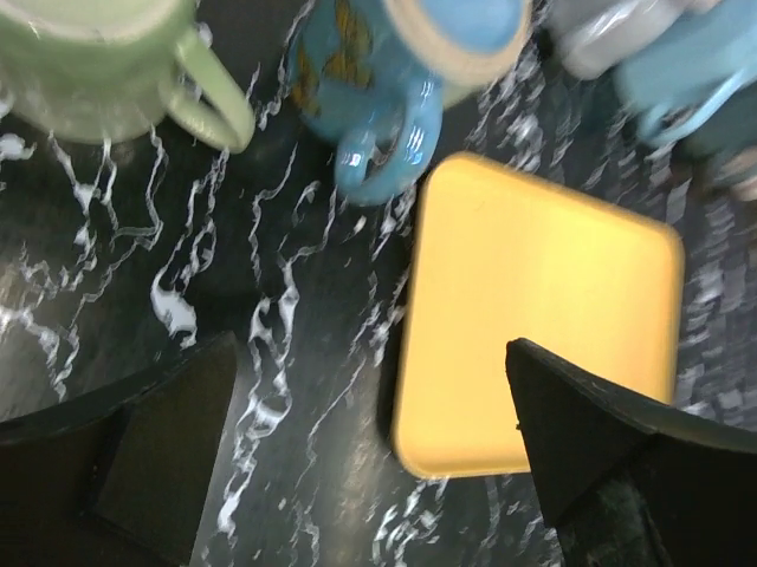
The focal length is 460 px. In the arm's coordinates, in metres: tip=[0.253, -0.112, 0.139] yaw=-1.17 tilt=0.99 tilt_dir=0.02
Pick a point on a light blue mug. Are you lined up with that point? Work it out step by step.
Light blue mug: pixel (684, 76)
Spot straight below the gripper: (264, 324)
Error right in the image ≈ 0.345 m
Error up in the image ≈ 0.209 m
Image right, in the arm's axes = (cos(yaw), sin(yaw)) = (cos(-1.17), sin(-1.17)) = (0.390, -0.921)
Image up, in the arm's axes = (-sin(yaw), cos(yaw)) = (0.921, 0.390)
Move = error right × image right + error up × image up = 0.345 × (0.390, -0.921) + 0.209 × (0.921, 0.390) = (0.327, -0.236) m
Goal = tip + move = (0.253, -0.112) + (0.327, -0.236) = (0.580, -0.348) m
Length of the move = √(0.327² + (-0.236)²) = 0.403 m
Lined up (within 0.02 m)? 0.403 ≥ 0.02, so no
